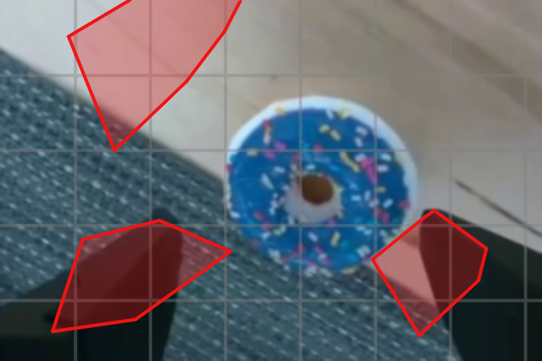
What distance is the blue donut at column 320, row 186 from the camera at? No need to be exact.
The estimated depth of the blue donut at column 320, row 186 from the camera is 5 inches.

